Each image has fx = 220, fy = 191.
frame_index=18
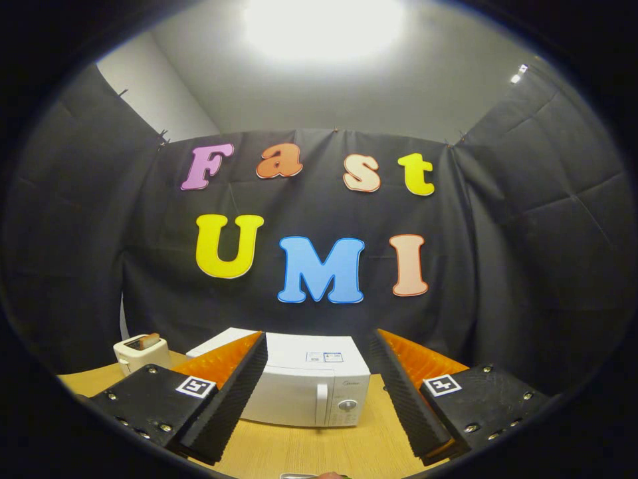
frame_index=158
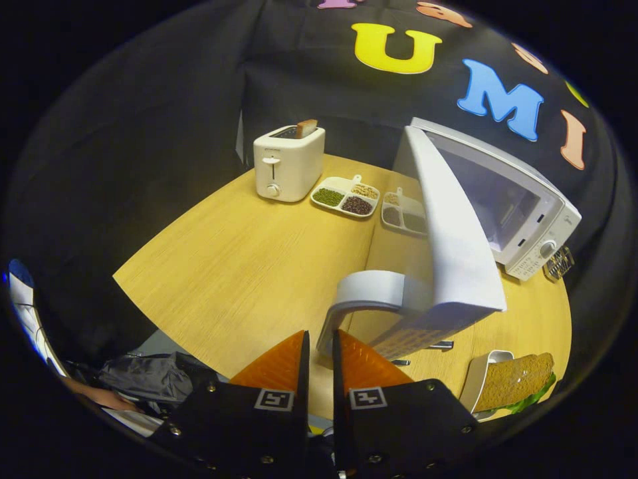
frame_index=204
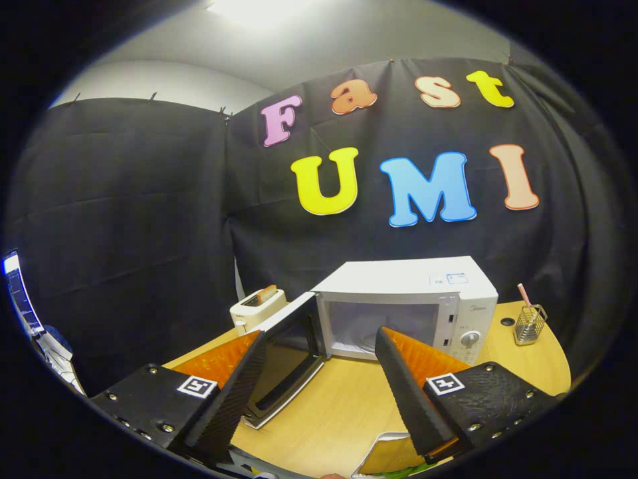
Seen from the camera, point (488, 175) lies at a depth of 62.0 centimetres.
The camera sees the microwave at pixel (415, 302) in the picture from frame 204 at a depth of 39.4 centimetres.
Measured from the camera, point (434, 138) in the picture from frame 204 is 70.8 centimetres away.
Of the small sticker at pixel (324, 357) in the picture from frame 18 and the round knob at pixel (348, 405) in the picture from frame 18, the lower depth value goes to the round knob.
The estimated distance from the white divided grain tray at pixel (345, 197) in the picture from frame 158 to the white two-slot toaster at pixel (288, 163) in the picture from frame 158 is 18.5 centimetres.
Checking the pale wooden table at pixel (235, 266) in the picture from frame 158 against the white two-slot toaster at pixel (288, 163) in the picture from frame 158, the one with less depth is the pale wooden table.
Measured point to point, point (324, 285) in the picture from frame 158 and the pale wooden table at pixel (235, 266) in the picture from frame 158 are 16.3 centimetres apart.
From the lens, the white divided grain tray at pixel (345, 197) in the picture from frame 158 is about 54.7 centimetres away.
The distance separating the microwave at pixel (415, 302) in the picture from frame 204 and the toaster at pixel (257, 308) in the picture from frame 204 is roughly 47.1 centimetres.
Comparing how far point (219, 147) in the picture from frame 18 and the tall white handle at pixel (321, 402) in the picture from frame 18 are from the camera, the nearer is the tall white handle at pixel (321, 402) in the picture from frame 18.
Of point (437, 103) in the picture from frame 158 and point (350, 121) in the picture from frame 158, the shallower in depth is point (437, 103) in the picture from frame 158.
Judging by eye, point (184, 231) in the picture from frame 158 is 42.7 centimetres from the camera.
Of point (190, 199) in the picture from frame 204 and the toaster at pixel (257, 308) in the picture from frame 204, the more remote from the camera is point (190, 199) in the picture from frame 204.
